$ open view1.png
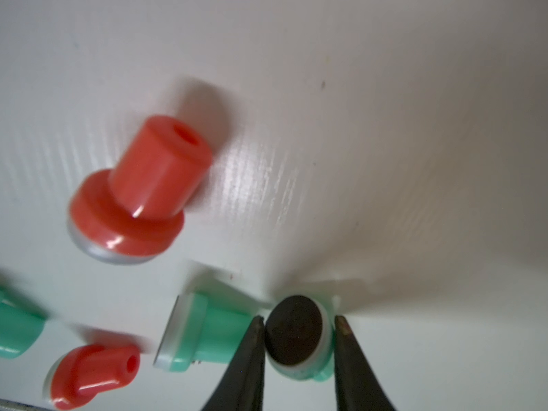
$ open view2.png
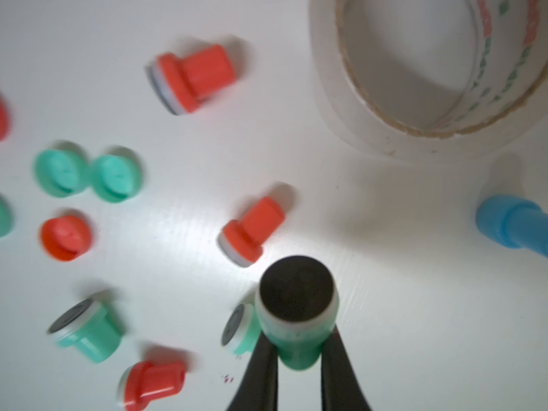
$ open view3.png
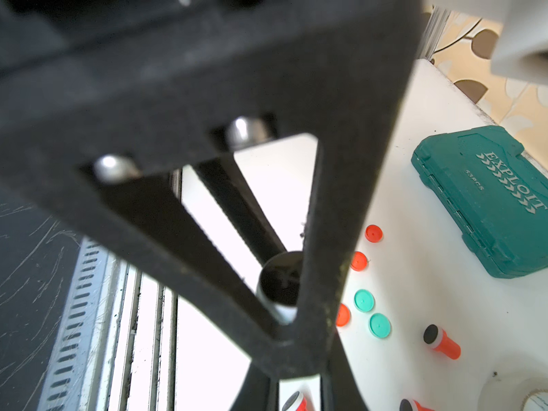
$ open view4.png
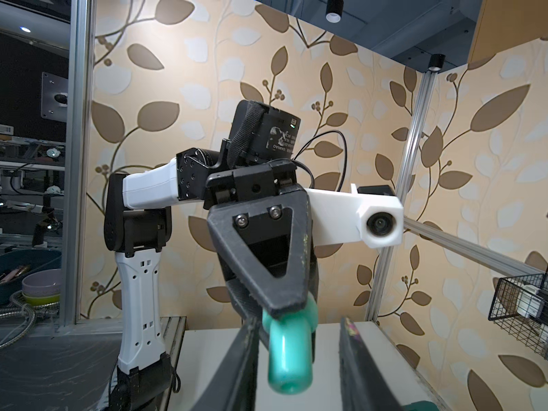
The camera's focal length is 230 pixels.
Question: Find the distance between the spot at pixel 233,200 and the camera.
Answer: 19.2 cm

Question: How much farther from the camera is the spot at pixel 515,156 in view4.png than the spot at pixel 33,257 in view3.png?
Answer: 15.6 cm

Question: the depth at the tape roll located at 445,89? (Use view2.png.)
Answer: 11.1 cm

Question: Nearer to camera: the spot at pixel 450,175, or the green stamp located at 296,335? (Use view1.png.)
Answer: the spot at pixel 450,175

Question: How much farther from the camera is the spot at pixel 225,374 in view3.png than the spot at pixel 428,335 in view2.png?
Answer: 12.8 cm

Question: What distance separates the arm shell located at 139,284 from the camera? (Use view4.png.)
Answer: 45.4 cm

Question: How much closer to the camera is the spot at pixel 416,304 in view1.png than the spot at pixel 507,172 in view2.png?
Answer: 2.6 cm

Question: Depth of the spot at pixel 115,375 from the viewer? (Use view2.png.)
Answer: 18.5 cm

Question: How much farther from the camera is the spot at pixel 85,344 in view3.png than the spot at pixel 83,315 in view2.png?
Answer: 14.8 cm

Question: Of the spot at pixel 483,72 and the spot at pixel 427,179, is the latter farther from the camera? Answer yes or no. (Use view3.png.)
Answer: no

